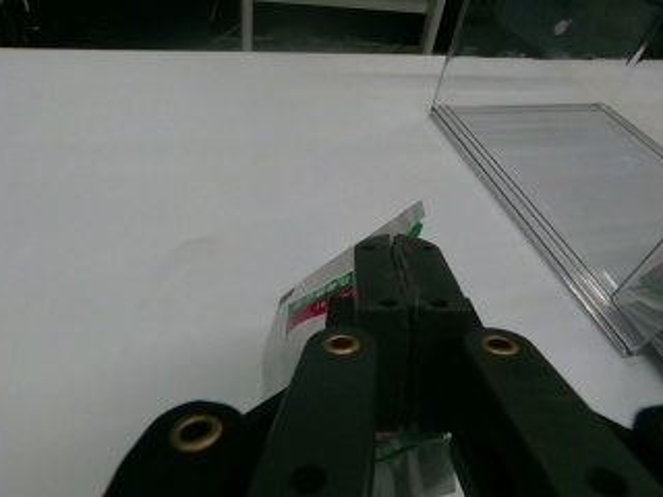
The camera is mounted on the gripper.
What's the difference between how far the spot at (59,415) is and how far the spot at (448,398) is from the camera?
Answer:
5.4 cm
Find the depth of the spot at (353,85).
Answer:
30.3 cm
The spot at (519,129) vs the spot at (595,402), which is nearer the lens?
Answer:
the spot at (595,402)
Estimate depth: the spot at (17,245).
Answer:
17.5 cm
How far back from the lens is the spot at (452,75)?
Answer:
25.9 cm
